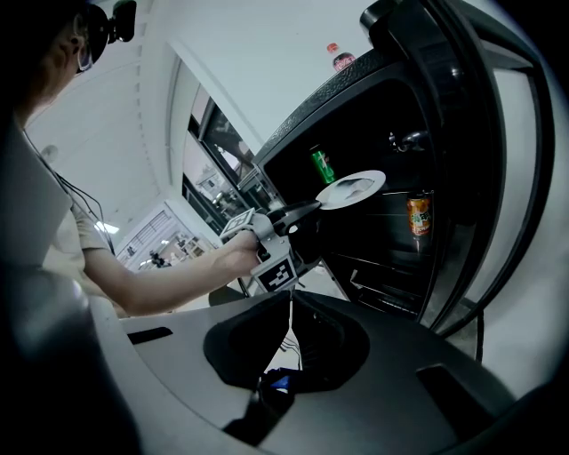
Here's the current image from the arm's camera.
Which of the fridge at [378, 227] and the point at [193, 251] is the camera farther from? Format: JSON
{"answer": "point at [193, 251]"}
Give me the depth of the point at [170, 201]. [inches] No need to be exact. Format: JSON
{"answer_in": 125}
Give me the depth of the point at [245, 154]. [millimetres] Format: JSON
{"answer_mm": 1210}
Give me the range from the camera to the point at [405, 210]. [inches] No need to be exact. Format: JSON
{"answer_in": 14}
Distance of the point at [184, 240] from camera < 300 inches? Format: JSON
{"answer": true}
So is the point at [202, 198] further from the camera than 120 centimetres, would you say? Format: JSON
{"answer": true}
